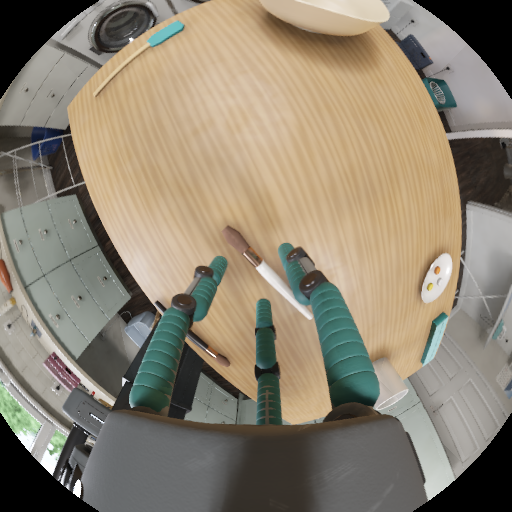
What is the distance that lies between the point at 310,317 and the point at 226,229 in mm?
155

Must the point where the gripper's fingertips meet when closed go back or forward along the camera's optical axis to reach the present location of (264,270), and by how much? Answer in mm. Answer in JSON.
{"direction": "forward", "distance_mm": 31}

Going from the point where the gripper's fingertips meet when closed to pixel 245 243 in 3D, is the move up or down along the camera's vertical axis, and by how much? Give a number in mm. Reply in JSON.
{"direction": "up", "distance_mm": 35}

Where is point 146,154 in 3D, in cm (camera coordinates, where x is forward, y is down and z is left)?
(16.2, -11.9, 12.9)

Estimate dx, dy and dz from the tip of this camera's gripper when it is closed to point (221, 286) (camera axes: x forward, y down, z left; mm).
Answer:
(55, 16, 43)

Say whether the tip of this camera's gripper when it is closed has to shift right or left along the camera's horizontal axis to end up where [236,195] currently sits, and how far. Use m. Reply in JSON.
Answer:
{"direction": "left", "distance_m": 0.021}

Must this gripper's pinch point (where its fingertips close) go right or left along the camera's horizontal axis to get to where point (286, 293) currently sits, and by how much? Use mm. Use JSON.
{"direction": "right", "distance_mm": 35}

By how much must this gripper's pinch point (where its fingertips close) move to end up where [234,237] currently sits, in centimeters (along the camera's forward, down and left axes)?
(1.6, -4.1, 2.2)

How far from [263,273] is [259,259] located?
1.7cm

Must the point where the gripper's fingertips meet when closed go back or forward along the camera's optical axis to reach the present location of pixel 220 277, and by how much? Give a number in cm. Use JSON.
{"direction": "back", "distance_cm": 2.5}

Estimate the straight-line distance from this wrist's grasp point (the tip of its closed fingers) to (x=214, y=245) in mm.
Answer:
69

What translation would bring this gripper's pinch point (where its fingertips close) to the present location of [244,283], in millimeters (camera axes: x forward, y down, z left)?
(53, 11, 14)

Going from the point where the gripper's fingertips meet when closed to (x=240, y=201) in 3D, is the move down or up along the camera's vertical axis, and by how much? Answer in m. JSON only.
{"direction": "up", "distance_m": 0.079}

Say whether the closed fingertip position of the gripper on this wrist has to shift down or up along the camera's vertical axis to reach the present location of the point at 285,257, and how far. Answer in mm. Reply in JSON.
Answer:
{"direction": "up", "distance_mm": 21}

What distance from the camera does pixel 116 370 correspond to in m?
1.04

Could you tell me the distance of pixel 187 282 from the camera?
219 millimetres

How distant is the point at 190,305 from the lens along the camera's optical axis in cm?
9.2

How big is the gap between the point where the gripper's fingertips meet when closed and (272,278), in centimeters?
3.9

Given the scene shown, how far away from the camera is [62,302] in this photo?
59.5 cm
